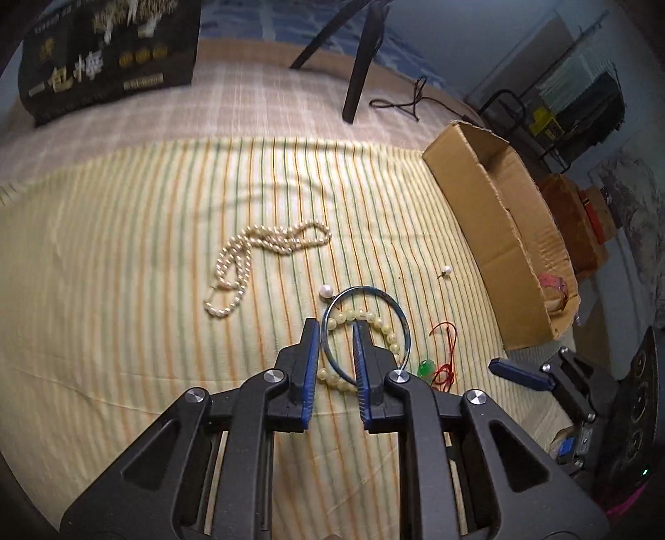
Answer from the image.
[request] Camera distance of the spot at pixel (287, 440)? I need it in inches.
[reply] 4.9 inches
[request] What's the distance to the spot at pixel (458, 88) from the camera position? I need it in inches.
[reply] 59.7 inches
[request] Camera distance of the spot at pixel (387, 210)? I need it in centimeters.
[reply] 21.9 centimeters
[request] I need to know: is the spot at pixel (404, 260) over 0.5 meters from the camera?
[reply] no
